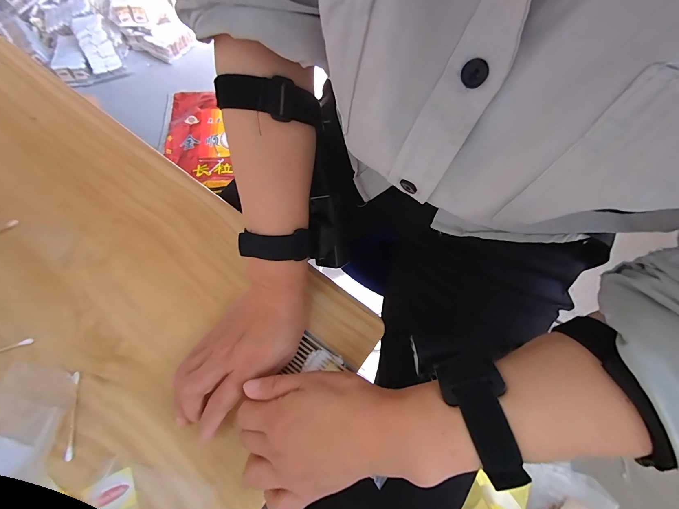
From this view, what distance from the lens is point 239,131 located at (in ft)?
0.697

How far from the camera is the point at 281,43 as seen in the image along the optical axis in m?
0.171

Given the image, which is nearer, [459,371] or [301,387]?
[459,371]

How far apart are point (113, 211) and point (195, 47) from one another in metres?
1.270

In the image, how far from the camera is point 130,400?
269mm

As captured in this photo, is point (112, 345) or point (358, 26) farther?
point (112, 345)

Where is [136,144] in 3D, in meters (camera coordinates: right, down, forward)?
(-0.275, -0.149, 0.403)

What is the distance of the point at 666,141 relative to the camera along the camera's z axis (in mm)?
100

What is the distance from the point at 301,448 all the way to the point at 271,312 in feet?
0.347

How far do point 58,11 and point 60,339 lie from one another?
5.607 feet

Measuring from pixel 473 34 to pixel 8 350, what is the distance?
45.7cm

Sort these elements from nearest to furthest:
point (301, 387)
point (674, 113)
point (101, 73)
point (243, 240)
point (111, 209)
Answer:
point (674, 113)
point (301, 387)
point (243, 240)
point (111, 209)
point (101, 73)

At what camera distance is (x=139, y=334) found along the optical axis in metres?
0.301

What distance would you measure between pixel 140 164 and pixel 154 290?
0.611 feet

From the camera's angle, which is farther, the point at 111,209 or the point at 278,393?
the point at 111,209

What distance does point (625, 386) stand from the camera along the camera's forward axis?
0.150 m

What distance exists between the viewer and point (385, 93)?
154mm

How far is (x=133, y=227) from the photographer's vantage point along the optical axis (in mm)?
351

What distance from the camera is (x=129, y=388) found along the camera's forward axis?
0.903ft

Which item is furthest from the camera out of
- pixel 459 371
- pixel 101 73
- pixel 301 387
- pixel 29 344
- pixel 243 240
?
pixel 101 73

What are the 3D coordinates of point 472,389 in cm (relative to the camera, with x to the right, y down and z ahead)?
(7.9, 7.9, 17.5)

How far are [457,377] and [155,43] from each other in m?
1.639

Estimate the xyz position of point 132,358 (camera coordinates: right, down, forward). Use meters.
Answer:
(-0.202, 0.102, 0.290)
